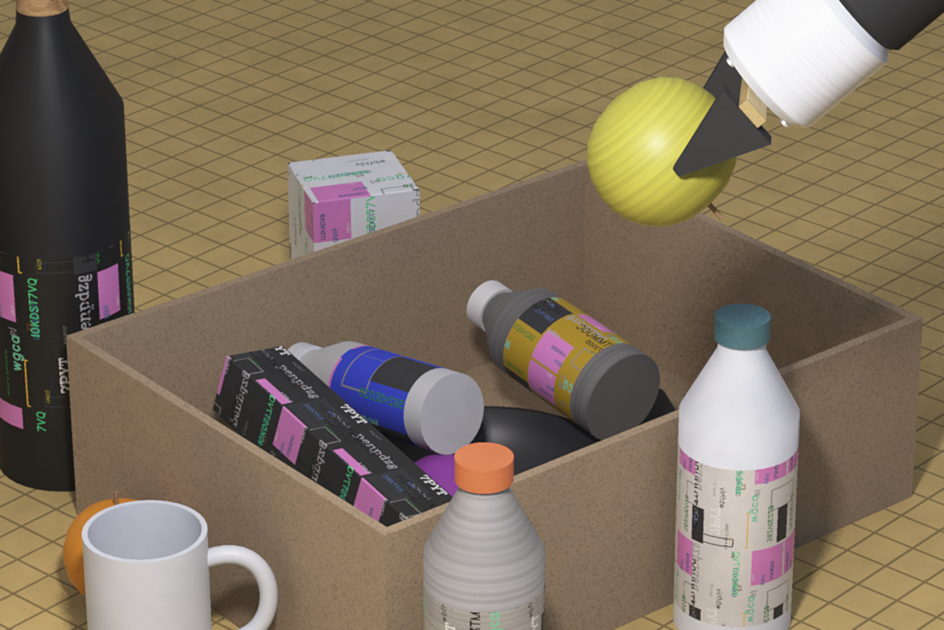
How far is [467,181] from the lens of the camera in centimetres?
245.9

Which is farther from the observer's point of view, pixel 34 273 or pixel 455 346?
pixel 455 346

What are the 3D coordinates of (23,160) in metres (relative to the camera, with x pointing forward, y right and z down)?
(1.954, -0.258, -0.089)

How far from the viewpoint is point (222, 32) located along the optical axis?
8.935 ft

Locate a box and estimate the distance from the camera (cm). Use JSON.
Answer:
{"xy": [321, 436], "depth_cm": 191.0}

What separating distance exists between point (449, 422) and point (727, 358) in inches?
7.90

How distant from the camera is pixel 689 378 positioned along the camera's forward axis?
2167mm

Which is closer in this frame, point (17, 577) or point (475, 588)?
point (475, 588)

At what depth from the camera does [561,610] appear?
187.1cm

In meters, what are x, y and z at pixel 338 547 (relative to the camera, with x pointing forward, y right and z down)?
(1.801, -0.071, 0.123)

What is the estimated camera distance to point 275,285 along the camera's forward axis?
2.052 metres

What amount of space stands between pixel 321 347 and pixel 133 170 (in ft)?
1.534

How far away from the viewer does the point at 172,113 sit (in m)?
2.575

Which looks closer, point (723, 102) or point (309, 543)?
point (723, 102)

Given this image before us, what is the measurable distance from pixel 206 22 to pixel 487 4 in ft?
0.756

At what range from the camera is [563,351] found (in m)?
2.007

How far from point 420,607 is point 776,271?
1.282ft

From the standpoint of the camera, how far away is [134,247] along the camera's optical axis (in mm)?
2360
